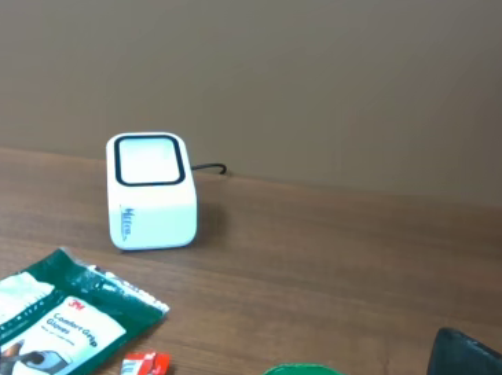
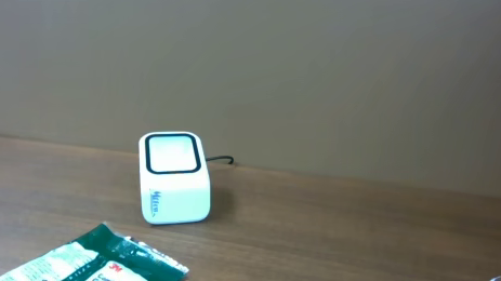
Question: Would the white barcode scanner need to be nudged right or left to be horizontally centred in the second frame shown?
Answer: Right.

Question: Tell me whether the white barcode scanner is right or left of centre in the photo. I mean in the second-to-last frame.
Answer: Left.

